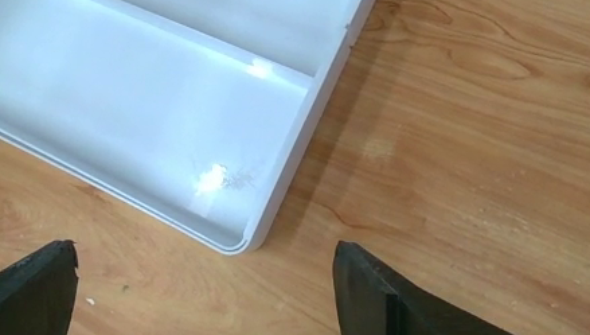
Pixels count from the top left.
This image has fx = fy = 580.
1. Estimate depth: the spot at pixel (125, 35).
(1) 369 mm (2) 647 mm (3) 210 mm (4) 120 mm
(1)
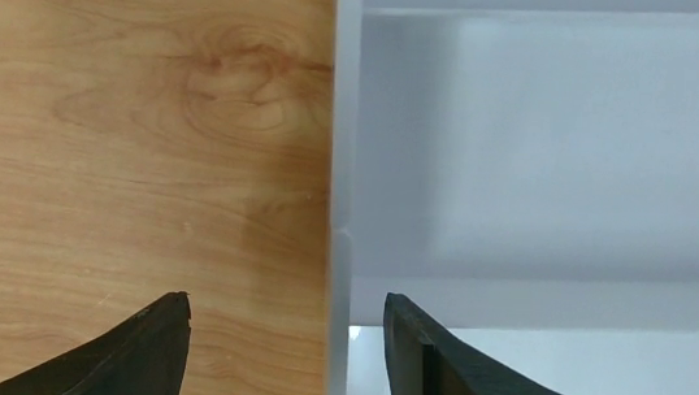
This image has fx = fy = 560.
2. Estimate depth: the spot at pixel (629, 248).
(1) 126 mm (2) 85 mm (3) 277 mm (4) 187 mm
(4)
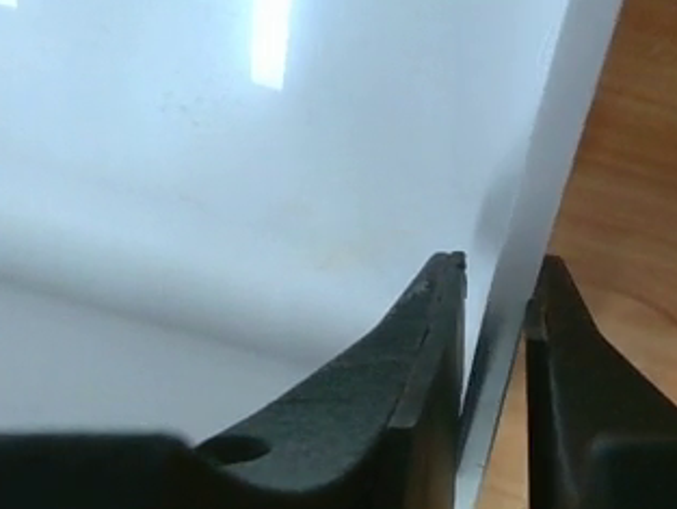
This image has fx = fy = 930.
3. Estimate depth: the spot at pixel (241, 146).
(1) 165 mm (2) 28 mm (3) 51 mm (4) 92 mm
(1)
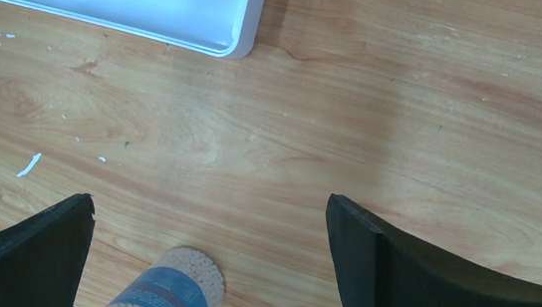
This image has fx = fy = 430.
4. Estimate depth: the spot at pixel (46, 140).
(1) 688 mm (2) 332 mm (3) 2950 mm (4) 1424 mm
(2)
